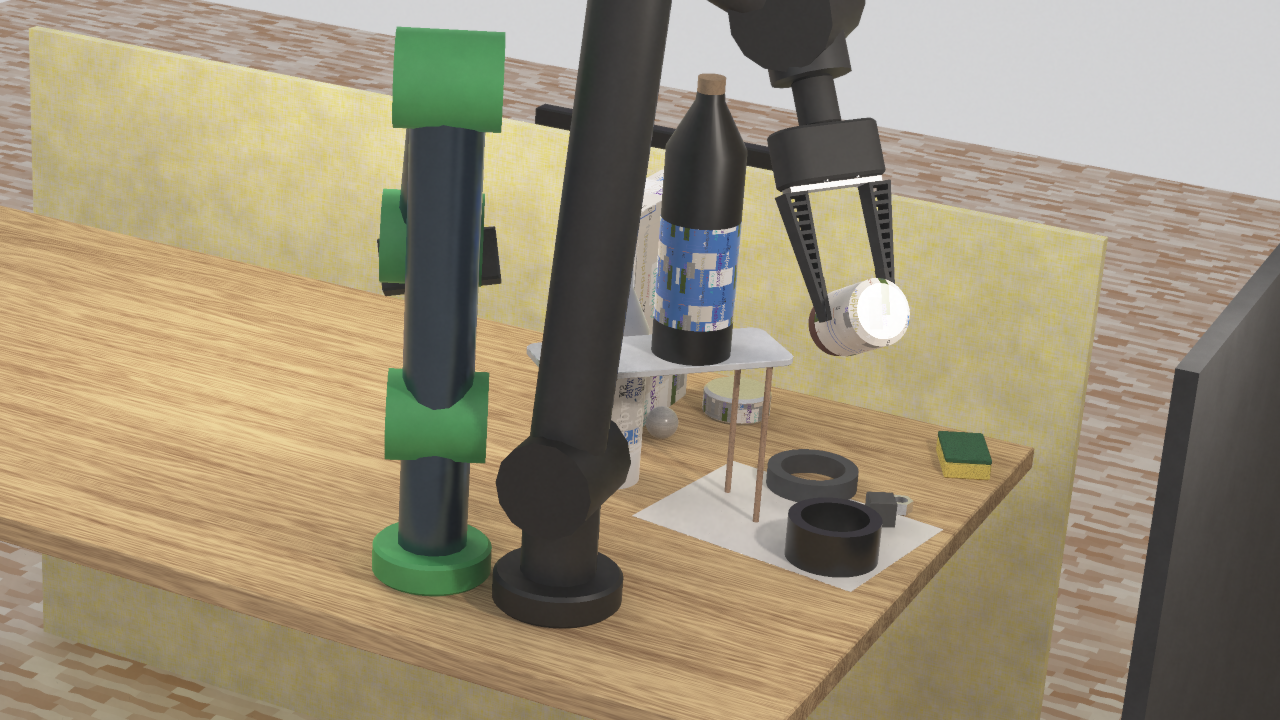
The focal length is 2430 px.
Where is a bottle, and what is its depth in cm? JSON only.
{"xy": [700, 232], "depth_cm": 258.8}
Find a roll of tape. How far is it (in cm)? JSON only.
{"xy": [811, 464], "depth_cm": 288.8}
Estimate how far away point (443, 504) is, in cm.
251.6
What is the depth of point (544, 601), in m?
2.46
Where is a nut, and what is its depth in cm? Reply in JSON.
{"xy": [904, 505], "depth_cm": 279.0}
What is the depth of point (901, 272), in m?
3.21
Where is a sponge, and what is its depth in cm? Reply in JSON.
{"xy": [963, 455], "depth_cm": 290.6}
